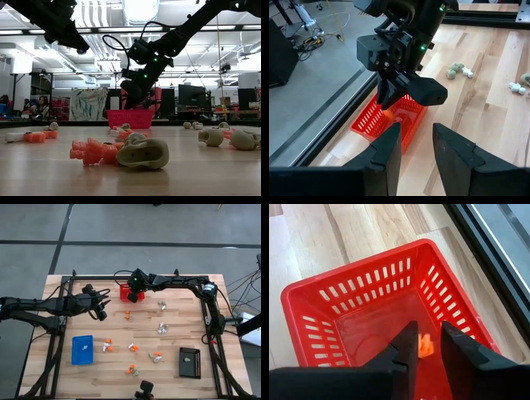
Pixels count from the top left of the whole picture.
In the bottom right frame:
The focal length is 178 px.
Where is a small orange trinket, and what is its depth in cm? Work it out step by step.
Pixel: (425, 345)
Edge pixels: (425, 334), (426, 356)
Size in pixels = sqrt((426 - 425)^2 + (356 - 334)^2) = 22 px
Physical size: about 2.0 cm
Distance = focal length * physical size / size in pixels = 178 * 2.0 / 22 = 16.2 cm
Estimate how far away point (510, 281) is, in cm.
18.7
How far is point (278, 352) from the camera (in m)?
0.15
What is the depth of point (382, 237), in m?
0.20
